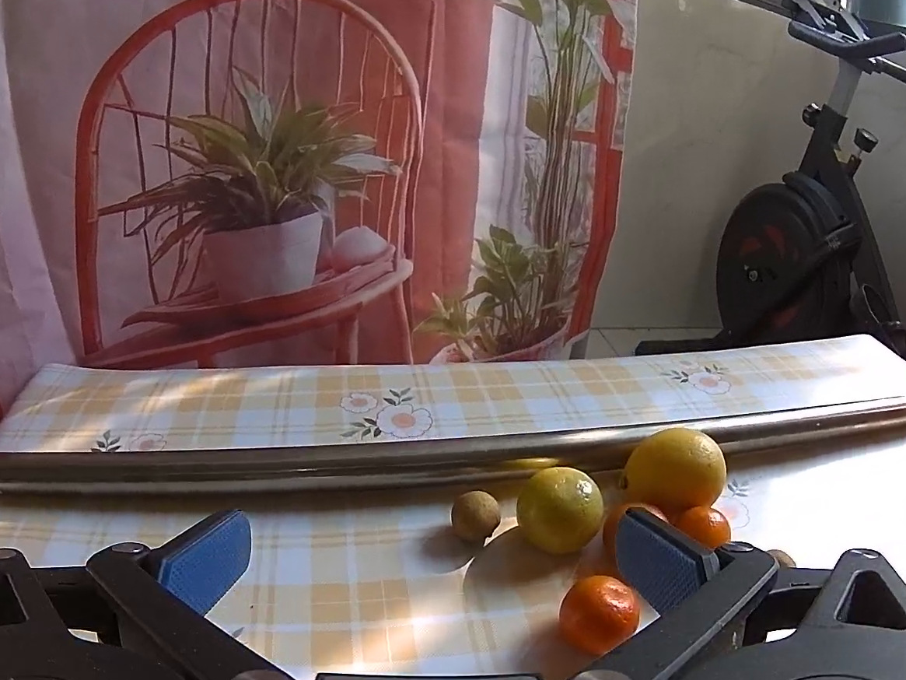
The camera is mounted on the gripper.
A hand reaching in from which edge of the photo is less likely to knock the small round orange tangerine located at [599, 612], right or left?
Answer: left
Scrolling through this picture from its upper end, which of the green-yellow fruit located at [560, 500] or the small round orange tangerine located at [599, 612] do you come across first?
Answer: the green-yellow fruit
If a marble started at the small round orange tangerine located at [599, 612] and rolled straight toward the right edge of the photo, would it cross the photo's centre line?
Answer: no
